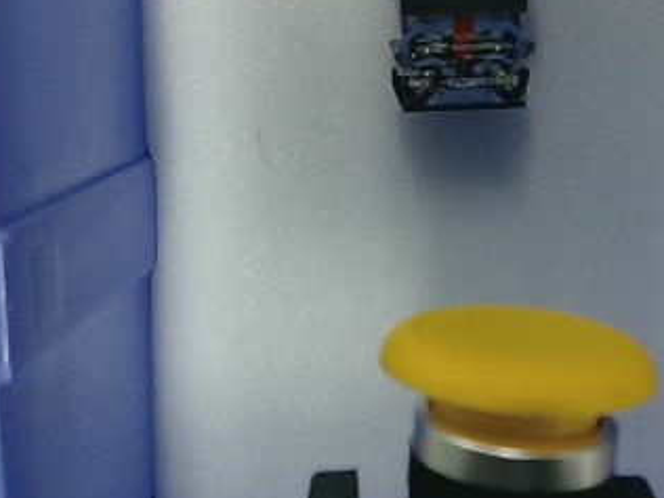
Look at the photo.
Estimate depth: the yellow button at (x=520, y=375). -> The yellow button at (x=520, y=375) lies at roughly 153 mm from the camera.
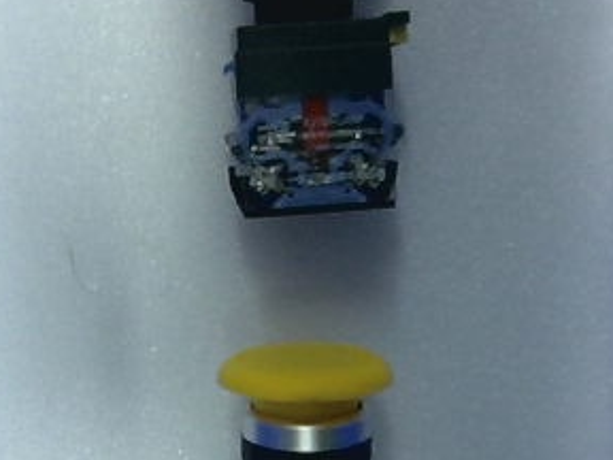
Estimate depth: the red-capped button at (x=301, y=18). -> The red-capped button at (x=301, y=18) lies at roughly 204 mm from the camera.
